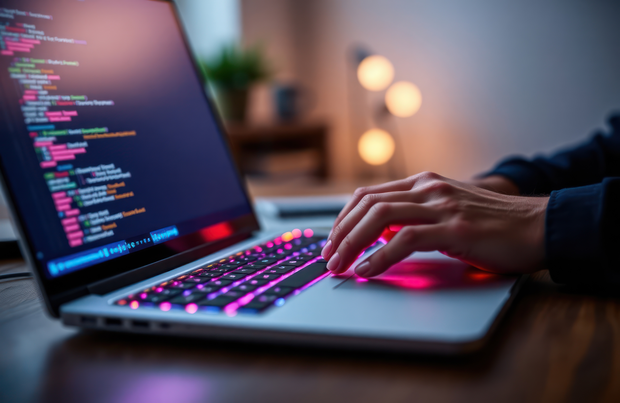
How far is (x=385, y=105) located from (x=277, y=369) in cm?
206

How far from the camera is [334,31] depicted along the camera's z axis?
9.05ft

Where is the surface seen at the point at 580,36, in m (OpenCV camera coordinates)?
(1.33, -0.81, 2.15)

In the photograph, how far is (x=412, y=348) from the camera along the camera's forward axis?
29cm

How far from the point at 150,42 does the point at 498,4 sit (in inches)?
87.5

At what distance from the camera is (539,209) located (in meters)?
0.47

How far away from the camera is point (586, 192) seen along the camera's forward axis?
45 cm

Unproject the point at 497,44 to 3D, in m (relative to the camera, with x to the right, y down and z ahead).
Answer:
(1.00, -0.84, 2.34)

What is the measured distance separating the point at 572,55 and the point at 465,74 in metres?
0.51

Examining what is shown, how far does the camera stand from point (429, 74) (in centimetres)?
252

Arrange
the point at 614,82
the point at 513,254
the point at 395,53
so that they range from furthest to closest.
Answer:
the point at 395,53
the point at 614,82
the point at 513,254

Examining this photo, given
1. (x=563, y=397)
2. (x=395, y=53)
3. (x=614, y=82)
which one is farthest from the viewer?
(x=395, y=53)

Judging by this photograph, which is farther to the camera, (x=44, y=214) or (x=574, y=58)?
(x=574, y=58)

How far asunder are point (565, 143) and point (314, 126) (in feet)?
4.33

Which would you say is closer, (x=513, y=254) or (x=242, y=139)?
(x=513, y=254)

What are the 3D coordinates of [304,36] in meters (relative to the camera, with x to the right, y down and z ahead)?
(-0.04, -1.07, 2.85)

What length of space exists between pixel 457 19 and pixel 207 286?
2441 millimetres

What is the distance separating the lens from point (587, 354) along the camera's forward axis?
30 centimetres

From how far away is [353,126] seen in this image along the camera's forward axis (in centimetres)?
287

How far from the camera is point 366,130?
2844 mm

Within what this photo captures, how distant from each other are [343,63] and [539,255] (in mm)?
2534

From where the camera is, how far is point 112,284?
44cm

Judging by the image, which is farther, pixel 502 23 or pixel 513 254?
pixel 502 23
